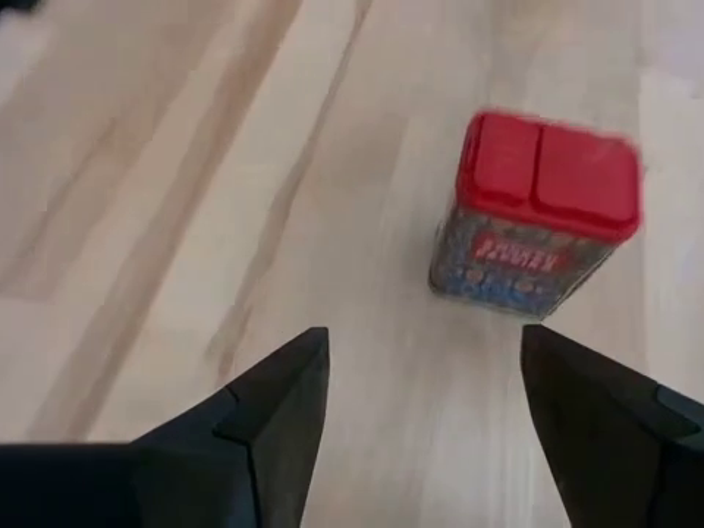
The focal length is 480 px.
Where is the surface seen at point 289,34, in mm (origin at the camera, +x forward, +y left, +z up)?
(320, 41, 154)

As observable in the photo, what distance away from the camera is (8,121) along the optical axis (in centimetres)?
28.3

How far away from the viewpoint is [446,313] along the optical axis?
227 mm

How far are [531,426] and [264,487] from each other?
16.6 cm

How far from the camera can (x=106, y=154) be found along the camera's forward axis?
0.890 feet

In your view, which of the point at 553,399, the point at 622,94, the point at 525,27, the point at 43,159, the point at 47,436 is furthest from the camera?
the point at 525,27

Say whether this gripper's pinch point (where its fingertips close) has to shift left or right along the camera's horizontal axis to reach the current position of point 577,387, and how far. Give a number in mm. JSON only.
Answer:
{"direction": "right", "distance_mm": 22}

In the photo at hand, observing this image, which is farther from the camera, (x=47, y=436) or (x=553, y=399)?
(x=47, y=436)

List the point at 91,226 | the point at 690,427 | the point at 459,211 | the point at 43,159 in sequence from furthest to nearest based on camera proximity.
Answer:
the point at 43,159 > the point at 91,226 > the point at 459,211 > the point at 690,427

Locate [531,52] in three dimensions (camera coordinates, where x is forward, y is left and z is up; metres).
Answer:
(0.314, -0.122, 0.143)

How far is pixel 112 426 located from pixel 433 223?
17.6cm

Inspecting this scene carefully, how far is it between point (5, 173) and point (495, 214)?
259 millimetres

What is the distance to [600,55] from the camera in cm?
31.4

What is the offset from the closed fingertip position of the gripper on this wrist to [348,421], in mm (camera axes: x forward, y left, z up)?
(96, 18, -49)

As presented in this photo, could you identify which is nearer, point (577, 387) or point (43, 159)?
point (577, 387)

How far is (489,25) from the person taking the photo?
32.7 cm

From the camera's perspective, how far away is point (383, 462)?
0.643 ft

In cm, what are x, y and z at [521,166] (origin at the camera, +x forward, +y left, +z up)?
(16.6, -6.0, 3.5)

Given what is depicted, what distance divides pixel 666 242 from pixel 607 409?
0.22 meters

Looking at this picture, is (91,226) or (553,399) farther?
(91,226)

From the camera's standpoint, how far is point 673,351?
0.22 meters

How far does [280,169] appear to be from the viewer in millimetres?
267

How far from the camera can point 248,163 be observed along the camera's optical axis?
26.9cm

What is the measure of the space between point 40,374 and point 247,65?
0.688 ft

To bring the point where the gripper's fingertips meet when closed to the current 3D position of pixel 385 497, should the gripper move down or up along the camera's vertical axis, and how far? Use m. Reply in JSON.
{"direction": "down", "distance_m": 0.075}

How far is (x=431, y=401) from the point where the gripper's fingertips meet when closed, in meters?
0.11

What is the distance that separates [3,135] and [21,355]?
0.14m
